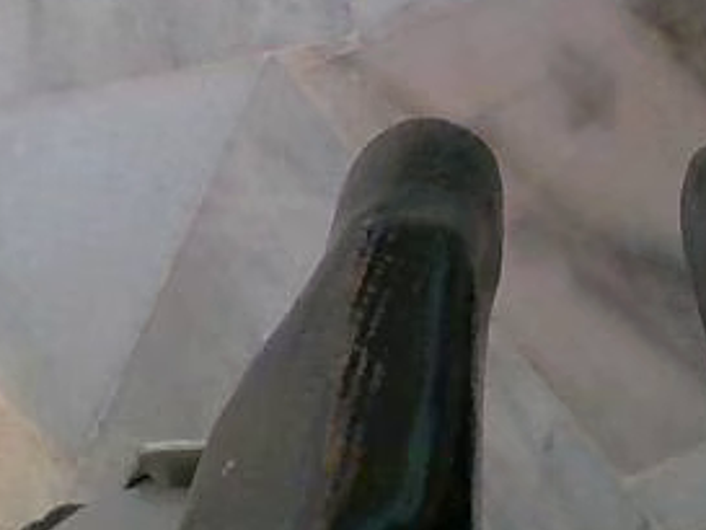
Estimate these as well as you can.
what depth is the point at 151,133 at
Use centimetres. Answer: 64.5 centimetres
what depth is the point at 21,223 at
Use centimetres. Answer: 65.4 centimetres
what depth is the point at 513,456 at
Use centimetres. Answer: 63.9 centimetres
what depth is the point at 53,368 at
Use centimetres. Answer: 65.6 centimetres
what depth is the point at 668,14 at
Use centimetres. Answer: 62.0 centimetres
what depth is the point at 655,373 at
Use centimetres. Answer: 63.1 centimetres
